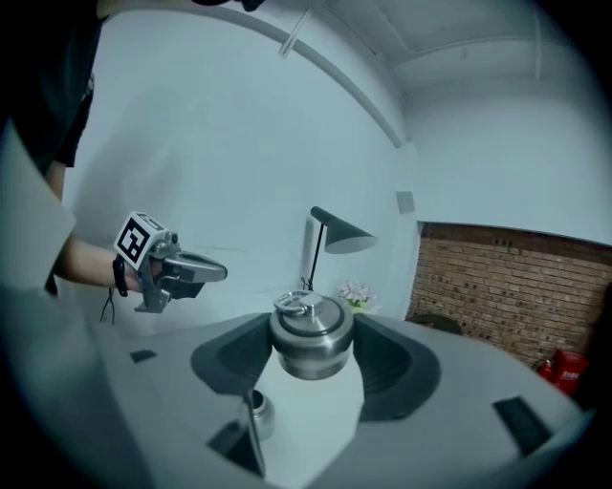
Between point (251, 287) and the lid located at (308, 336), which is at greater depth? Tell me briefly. Point (251, 287), I'd say.
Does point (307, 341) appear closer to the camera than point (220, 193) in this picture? Yes.
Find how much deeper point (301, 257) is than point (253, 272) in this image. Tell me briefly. That's about 127 mm.
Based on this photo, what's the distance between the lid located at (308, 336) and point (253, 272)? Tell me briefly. Best guess: 465 mm.
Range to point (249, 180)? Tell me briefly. Looks like 450 mm.
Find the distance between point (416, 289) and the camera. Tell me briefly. 1312 mm from the camera.
